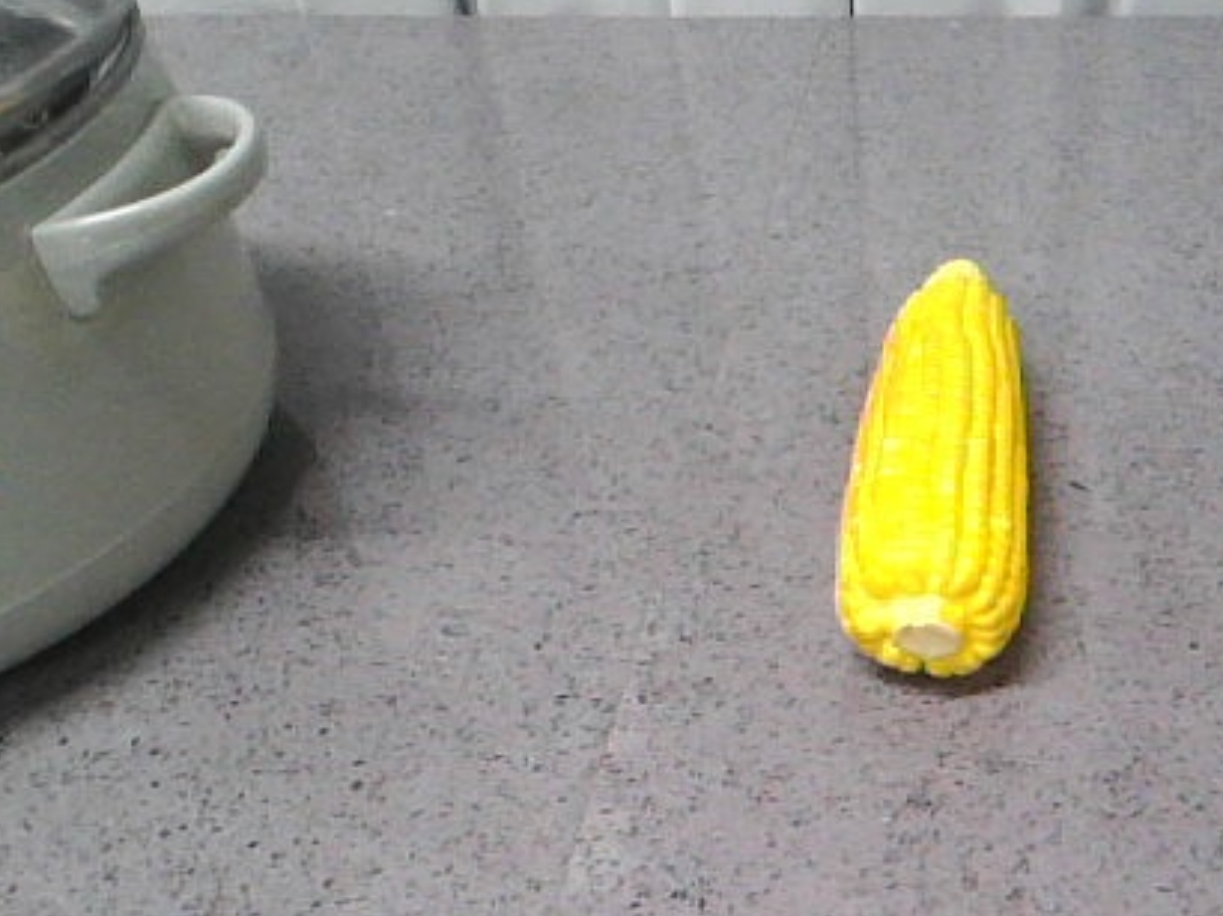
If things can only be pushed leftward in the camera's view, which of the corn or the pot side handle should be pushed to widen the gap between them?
The pot side handle
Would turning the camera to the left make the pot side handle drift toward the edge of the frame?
No
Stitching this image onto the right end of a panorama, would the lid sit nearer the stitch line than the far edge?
Yes
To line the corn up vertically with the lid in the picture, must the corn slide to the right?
No
